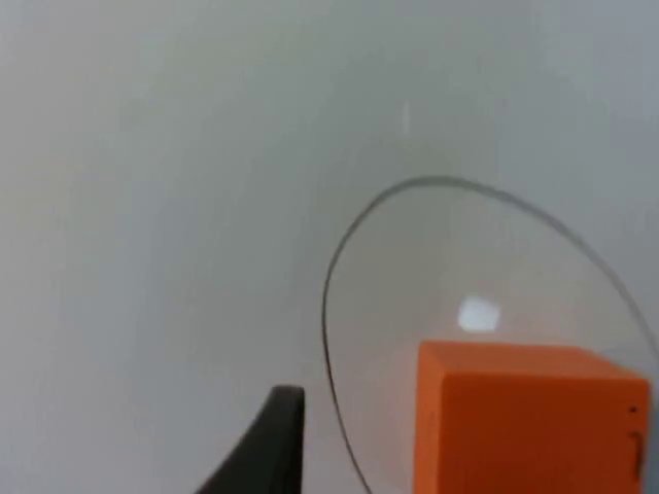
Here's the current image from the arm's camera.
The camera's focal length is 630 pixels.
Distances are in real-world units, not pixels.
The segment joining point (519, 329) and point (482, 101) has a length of 7 centimeters.
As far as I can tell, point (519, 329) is 19 centimeters from the camera.
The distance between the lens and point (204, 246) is 20 centimeters.
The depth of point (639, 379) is 14 centimeters.
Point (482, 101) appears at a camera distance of 19 centimeters.
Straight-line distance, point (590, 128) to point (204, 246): 12 centimeters.
